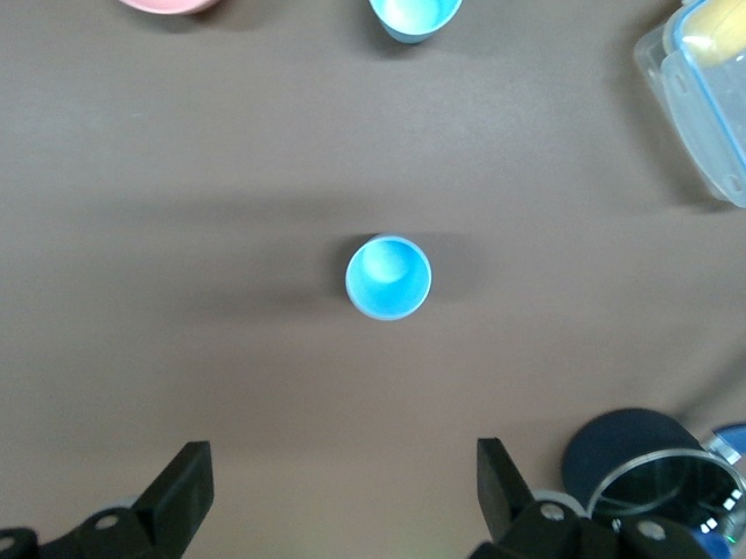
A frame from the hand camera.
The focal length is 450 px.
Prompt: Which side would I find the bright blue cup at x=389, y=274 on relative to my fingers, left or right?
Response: Pretty sure it's right.

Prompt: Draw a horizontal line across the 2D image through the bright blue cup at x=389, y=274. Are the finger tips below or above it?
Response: The finger tips appear below the bright blue cup at x=389, y=274 in the 2D image.

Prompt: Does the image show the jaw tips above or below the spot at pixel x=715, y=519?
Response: In the image, the jaw tips are above the spot at pixel x=715, y=519.

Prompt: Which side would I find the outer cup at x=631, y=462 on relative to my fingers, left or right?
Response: Pretty sure it's right.

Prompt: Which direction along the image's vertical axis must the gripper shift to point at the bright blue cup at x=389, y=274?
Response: Up, toward the bright blue cup at x=389, y=274.

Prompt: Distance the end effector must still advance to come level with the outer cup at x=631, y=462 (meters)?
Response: About 0.277 m, forward only.

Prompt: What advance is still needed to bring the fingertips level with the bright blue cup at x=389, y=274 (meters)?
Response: Around 0.317 m to go.

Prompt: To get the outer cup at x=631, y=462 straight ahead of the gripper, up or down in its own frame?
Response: Move the gripper down.

